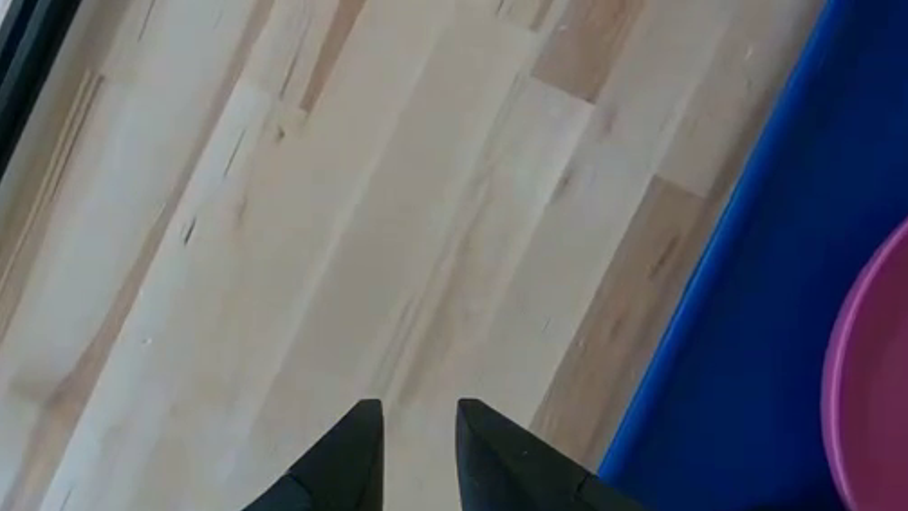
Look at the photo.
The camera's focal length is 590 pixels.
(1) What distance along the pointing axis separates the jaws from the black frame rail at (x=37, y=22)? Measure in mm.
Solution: 251 mm
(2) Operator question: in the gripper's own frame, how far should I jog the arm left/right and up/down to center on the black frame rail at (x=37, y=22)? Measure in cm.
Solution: 19.2 cm to the left / 10.3 cm up
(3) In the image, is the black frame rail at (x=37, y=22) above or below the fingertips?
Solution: above
